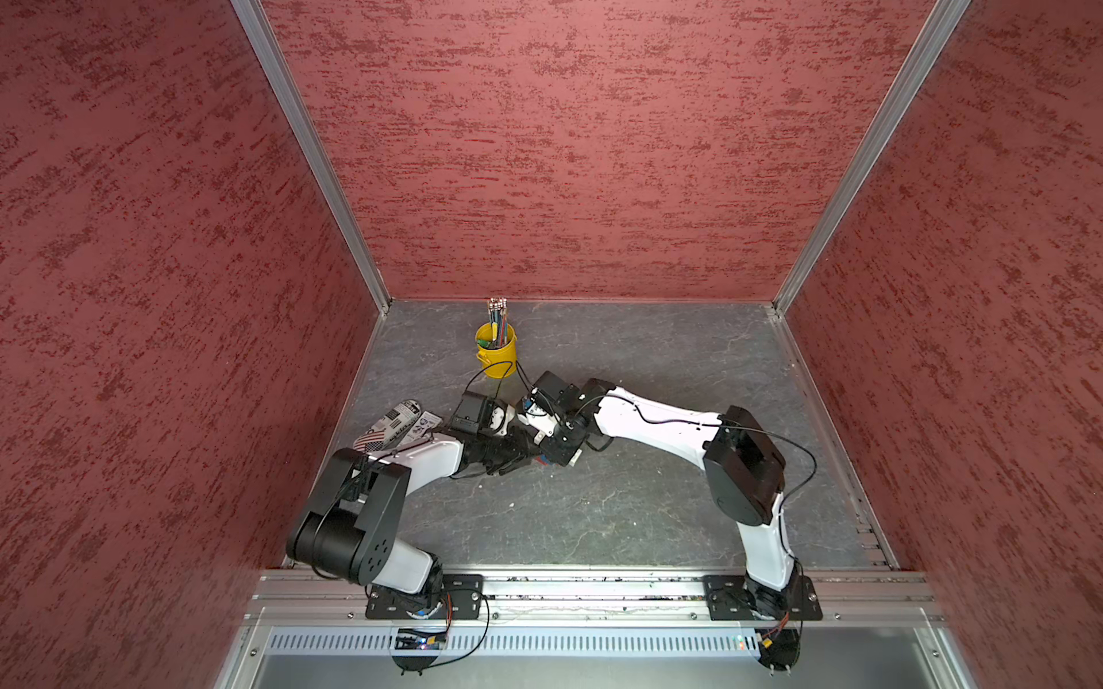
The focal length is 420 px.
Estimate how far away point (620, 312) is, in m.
1.218
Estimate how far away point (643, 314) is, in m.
1.209
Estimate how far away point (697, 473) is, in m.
0.914
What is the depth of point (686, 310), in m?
1.223
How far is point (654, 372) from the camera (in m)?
1.079
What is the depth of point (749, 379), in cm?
107.3
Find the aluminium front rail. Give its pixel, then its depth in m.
(517, 600), 0.768 m
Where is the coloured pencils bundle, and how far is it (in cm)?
(498, 315), 97.7 cm
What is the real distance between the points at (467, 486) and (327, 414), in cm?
39.6
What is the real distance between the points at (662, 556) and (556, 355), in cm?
53.5
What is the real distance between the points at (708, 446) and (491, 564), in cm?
51.8
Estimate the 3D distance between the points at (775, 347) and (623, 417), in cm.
73.8
